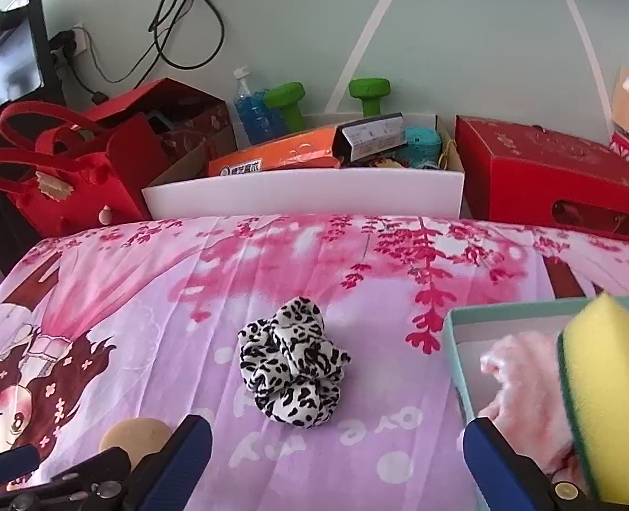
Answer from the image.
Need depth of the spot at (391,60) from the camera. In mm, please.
544

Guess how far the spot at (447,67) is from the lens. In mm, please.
526

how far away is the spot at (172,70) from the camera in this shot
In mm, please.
611

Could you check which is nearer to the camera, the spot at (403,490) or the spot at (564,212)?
spot at (403,490)

